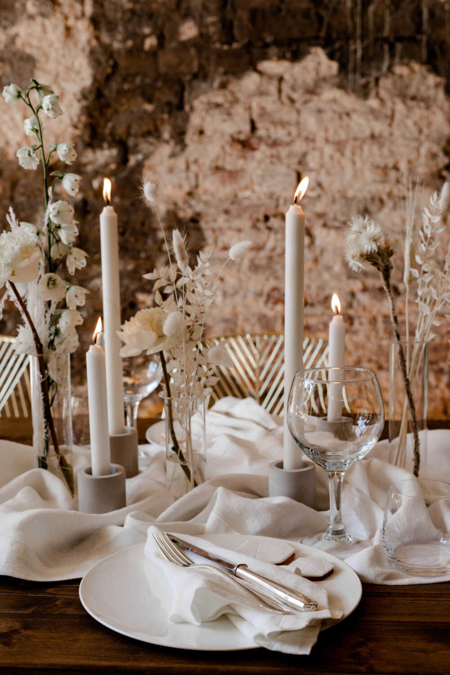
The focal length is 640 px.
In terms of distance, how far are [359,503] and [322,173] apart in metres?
1.96

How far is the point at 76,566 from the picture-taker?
74cm

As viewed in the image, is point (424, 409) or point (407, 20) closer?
point (424, 409)

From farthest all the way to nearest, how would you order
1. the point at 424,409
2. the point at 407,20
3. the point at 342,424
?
the point at 407,20 → the point at 424,409 → the point at 342,424

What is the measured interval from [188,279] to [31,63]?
2.12 meters

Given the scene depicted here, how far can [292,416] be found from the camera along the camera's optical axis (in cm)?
75

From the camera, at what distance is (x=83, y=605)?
63 cm

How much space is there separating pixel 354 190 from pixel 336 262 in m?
0.30

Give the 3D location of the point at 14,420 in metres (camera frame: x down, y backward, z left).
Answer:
(0.18, -1.40, 0.46)

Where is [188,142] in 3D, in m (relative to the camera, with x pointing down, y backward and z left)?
(-0.78, -2.58, 0.15)

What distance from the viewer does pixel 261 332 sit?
2625mm

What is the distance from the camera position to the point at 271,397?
67.4 inches

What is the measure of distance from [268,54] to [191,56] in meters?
0.30

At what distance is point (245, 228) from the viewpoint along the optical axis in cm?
263

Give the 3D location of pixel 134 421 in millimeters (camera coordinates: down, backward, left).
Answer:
(156, -1190, 168)

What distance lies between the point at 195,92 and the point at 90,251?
0.76 meters

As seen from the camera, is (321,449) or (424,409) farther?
(424,409)

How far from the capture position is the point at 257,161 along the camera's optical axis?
2588mm

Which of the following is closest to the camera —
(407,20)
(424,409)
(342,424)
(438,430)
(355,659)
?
(355,659)

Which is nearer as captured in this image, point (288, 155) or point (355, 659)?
point (355, 659)

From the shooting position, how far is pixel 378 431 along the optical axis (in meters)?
0.73

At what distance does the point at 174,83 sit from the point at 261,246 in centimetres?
73

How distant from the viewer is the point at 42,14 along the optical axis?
8.32 feet
